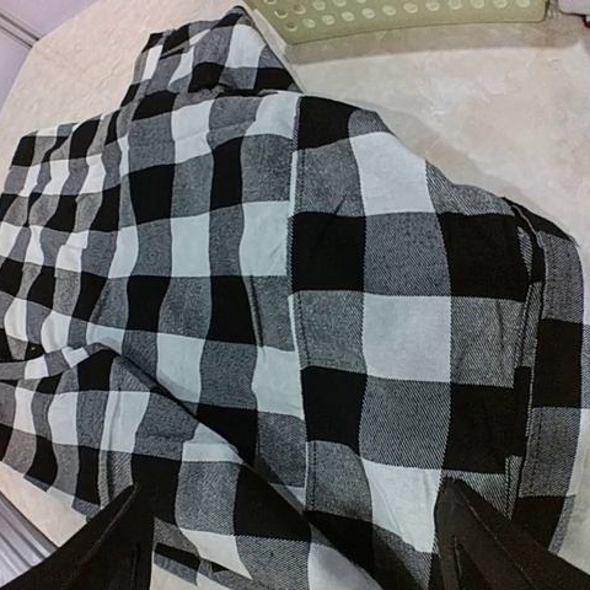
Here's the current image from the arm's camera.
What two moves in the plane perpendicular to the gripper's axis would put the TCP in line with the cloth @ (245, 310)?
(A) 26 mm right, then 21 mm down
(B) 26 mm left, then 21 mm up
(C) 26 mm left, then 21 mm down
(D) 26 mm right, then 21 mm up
C
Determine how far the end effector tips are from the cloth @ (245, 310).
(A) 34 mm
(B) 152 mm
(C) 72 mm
B
